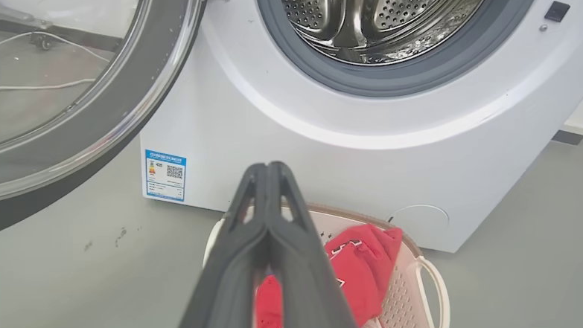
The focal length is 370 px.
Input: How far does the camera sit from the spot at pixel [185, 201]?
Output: 67.2 centimeters
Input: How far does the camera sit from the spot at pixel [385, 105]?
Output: 53.9 centimeters
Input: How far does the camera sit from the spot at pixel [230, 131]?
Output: 56.2 centimeters
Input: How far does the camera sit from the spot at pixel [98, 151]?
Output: 29.6 centimeters
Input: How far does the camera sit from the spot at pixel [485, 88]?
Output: 51.2 centimeters
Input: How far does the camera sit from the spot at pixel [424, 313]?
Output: 49.6 centimeters
